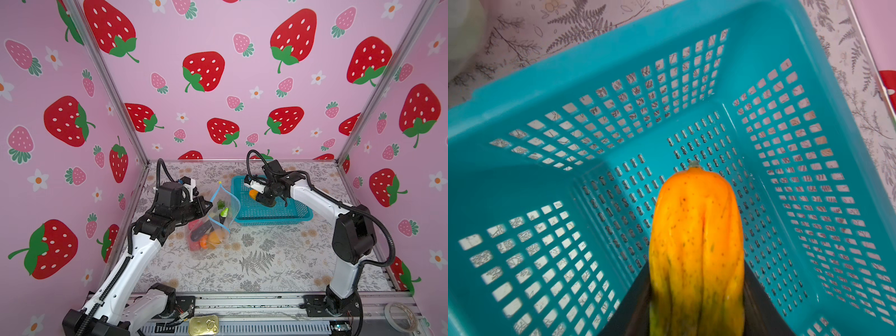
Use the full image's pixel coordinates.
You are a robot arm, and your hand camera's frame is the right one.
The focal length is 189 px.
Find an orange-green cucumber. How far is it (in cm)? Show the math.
Pixel: (696, 227)
Edge pixels: (649, 248), (743, 248)
Size in pixels = 743 - 649 = 94 px
Physical size ~ 3.8 cm
Distance = focal length * physical size / size in pixels = 189 * 3.8 / 94 = 7.6 cm
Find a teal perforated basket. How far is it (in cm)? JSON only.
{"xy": [809, 58], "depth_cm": 13.8}
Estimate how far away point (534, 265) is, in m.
0.130
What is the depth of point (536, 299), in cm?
12.2
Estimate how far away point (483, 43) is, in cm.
18.4
